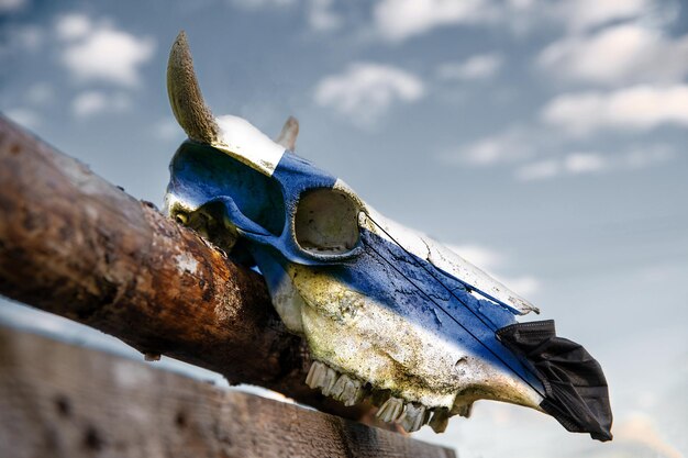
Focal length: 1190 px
how far is it the black face mask at (564,377) to the animal skull at (356,279)
Measure in m. Digits only.
0.221

how far is it the surface at (321,349) to the surface at (353,295)
Measure in m. Digits only.
0.061

how far is it the surface at (195,355) to the surface at (369,316)
Measure in m. Digits only.
0.168

Estimate the camera's range to the black face mask. Measure in m. Digits only.
1.145

How far from the camera would you say the animal skull at (356,279) is? Measure in m. Digits only.
1.143

